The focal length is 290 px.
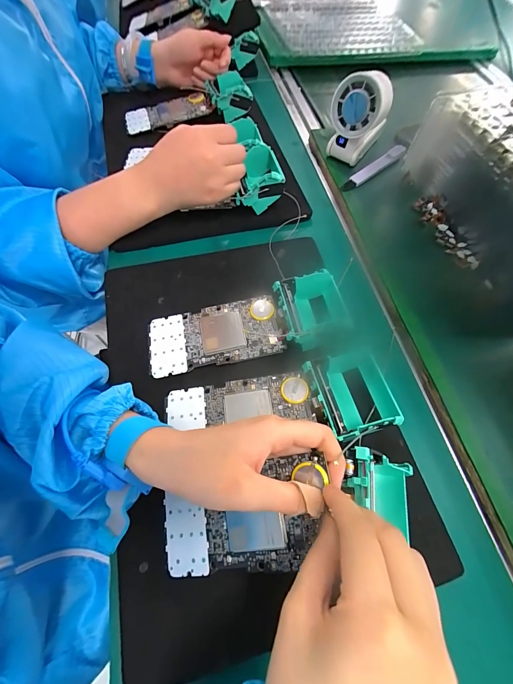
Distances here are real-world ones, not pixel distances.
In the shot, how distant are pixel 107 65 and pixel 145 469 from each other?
0.64 meters

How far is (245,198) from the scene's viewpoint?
0.35 meters

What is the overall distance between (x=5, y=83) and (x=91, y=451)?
360 mm

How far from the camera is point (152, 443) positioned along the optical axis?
0.19 metres

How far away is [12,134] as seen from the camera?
0.30m

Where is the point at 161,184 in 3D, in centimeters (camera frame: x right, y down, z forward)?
(-10.4, -17.3, 31.4)

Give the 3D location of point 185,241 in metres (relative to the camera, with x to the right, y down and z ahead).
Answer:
(-0.090, -0.128, 0.364)

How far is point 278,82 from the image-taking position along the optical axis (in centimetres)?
57.4

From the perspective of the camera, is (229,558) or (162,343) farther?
(162,343)

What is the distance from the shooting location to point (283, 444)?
0.18m

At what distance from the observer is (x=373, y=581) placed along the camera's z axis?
0.12m

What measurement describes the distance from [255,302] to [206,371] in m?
0.09

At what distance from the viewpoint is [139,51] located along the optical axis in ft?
1.54

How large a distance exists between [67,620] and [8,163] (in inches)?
19.41

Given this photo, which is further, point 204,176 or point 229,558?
point 204,176

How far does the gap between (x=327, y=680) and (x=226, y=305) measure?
25.9 cm

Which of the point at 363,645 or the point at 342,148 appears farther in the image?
the point at 342,148

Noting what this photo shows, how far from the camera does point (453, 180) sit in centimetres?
35.8

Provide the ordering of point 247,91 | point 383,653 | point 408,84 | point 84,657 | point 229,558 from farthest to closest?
point 408,84 → point 247,91 → point 84,657 → point 229,558 → point 383,653

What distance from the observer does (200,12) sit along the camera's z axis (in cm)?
53.9

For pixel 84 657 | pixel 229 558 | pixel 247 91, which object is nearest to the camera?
pixel 229 558

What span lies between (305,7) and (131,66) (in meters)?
0.55

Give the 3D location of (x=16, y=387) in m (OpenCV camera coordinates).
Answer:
(-0.174, 0.033, 0.207)
